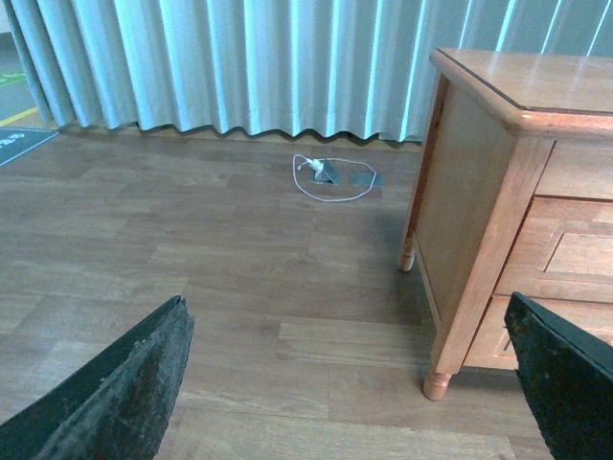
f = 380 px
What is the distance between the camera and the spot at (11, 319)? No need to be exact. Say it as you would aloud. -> Three feet
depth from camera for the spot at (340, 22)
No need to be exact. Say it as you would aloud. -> Five feet
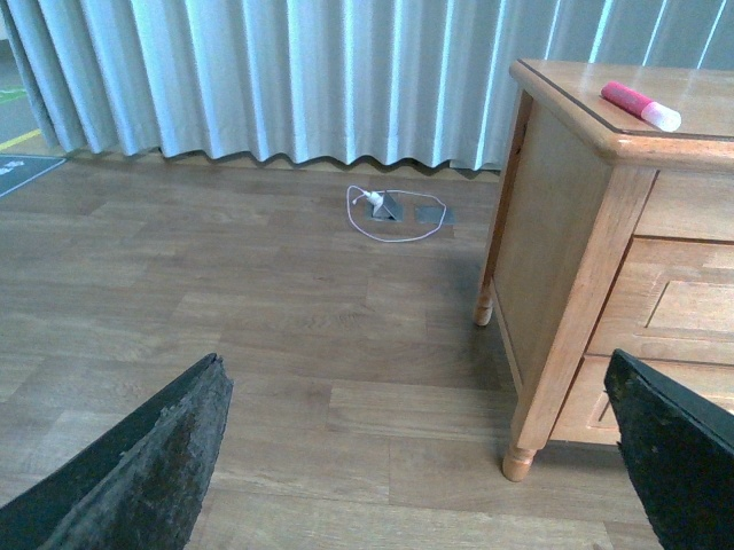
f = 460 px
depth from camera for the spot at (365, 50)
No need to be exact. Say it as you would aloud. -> Five feet
